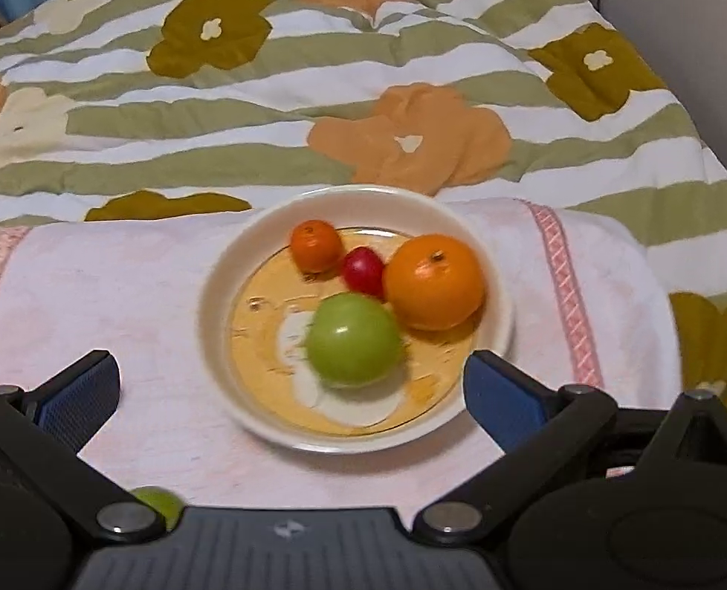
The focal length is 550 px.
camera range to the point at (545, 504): 63 mm
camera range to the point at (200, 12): 952 mm
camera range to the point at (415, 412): 329 mm
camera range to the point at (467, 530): 61 mm
